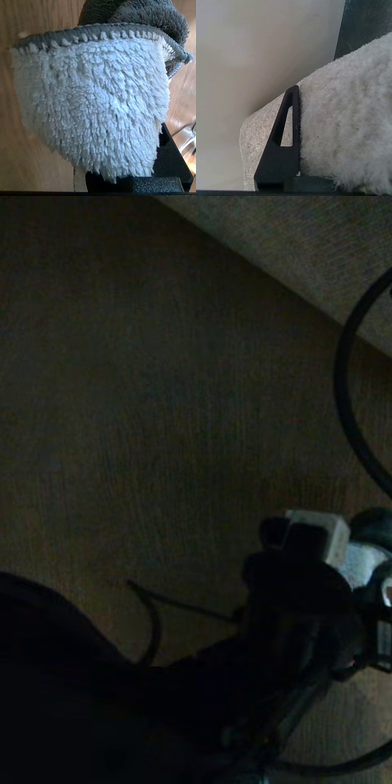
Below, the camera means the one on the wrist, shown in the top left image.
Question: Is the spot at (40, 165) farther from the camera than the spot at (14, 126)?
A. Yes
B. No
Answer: A

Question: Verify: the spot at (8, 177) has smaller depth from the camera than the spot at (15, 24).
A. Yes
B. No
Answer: B

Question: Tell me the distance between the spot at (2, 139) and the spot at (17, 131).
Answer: 1.8 centimetres.

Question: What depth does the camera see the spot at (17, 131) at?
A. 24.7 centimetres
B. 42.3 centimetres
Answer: A

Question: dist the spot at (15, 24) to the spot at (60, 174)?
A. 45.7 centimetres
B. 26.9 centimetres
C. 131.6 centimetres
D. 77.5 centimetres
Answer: B

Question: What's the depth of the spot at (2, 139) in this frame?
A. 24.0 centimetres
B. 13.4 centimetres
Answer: A

